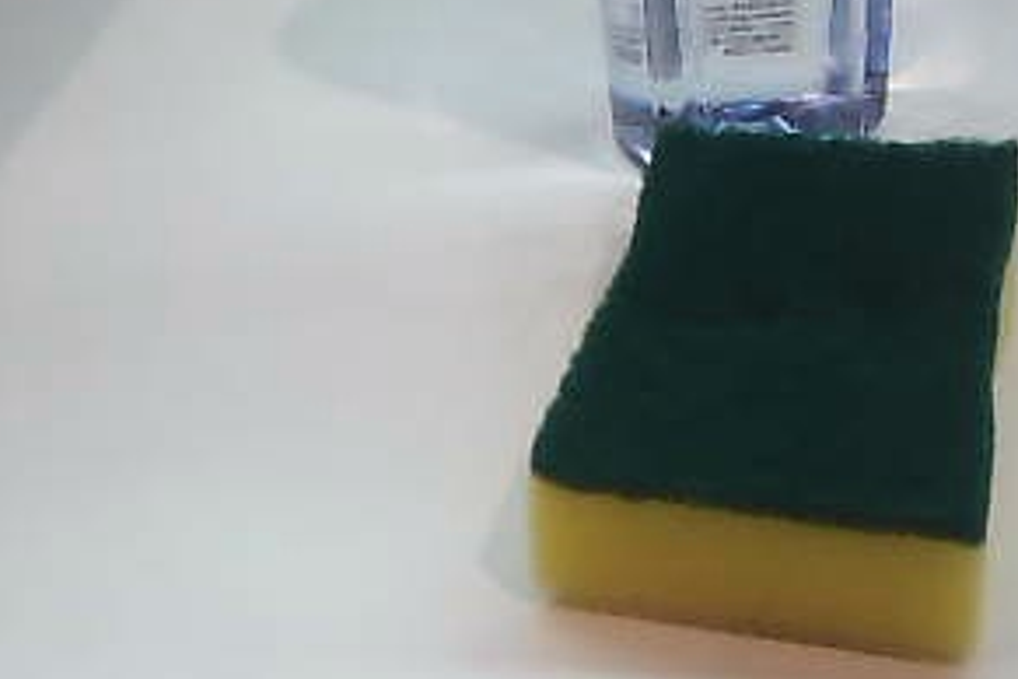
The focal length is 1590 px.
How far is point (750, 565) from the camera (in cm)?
24.3
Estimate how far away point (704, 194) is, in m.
0.298
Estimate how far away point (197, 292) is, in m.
0.346
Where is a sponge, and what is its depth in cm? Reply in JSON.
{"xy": [767, 442], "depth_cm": 24.7}
